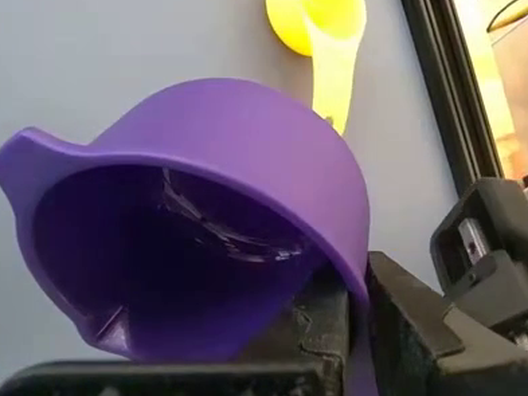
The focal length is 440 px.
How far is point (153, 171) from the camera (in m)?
0.127
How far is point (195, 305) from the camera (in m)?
0.127
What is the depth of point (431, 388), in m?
0.057
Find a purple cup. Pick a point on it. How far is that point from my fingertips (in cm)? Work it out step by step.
Where the fingertips would meet: at (357, 269), depth ≈ 11.0 cm
Purple cup: at (183, 216), depth ≈ 13.6 cm
Forward = object depth - fingertip depth = 13.6 - 11.0 = 2.6 cm
Right of the fingertips ≈ -5.2 cm
Down from the fingertips ≈ -1.2 cm
Straight-line distance = √(forward² + right² + down²) = √(2.6² + (-5.2)² + (-1.2)²) = 5.9 cm
